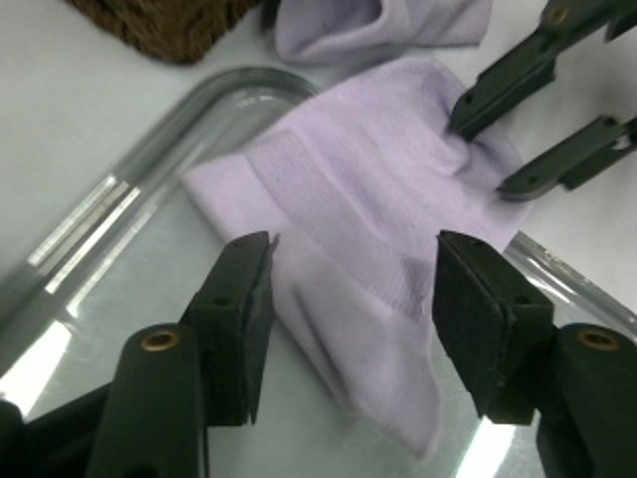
What's the depth to the pale lilac sock at (359, 210)?
0.124 m

From the camera's point of view, is the point at (476, 307) or the point at (156, 60) farther away?
the point at (156, 60)

In terms of depth, which comes first from the camera: the point at (64, 32) or the point at (456, 325)?
the point at (456, 325)

Is the point at (391, 148) less than 0.09 m away from where the picture was taken?
no

Distance of the point at (313, 28) from the lens?
0.164 m

